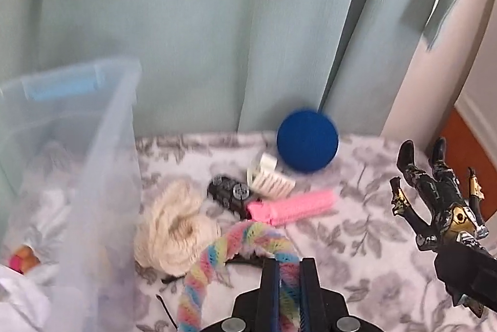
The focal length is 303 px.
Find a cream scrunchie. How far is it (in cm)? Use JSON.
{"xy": [173, 230], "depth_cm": 26.6}
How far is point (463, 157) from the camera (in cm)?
39.7
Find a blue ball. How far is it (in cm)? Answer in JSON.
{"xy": [308, 142], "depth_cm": 37.1}
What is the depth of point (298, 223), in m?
0.343
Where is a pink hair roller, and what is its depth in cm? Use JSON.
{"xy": [293, 205], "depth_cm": 33.3}
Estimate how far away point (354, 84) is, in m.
0.381
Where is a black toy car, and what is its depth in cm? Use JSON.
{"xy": [230, 190], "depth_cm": 33.2}
